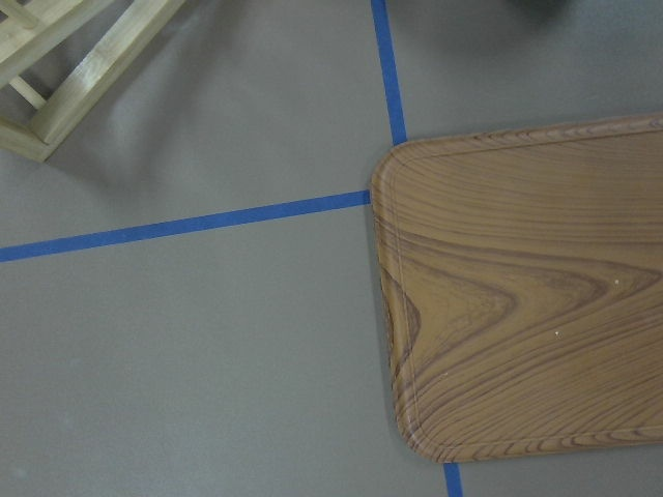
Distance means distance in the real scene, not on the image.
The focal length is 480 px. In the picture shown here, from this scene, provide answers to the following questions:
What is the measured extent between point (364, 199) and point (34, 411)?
0.274m

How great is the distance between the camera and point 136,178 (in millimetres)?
338

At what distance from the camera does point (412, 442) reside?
1.034 ft

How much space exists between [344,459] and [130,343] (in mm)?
167

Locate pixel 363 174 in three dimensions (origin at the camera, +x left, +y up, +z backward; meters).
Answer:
(-0.021, 0.053, -0.332)

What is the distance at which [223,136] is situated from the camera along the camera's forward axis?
33.7 cm

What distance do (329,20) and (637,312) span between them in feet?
0.929

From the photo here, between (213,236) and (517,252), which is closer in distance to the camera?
(517,252)

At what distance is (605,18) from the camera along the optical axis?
0.330m

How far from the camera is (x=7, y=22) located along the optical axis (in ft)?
0.844

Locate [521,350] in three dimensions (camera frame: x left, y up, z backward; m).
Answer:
(-0.122, -0.064, -0.310)

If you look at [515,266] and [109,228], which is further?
[109,228]

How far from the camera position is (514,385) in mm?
309

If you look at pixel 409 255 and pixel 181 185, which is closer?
pixel 409 255

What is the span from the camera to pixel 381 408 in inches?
12.79

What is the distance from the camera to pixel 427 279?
31.5 centimetres

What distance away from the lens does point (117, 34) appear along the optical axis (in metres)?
0.327

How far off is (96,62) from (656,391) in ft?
1.404

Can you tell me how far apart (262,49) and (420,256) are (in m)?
0.182

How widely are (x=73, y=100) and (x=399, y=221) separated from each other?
0.237m

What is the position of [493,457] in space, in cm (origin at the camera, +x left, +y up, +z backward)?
(-10.4, -13.3, -31.1)
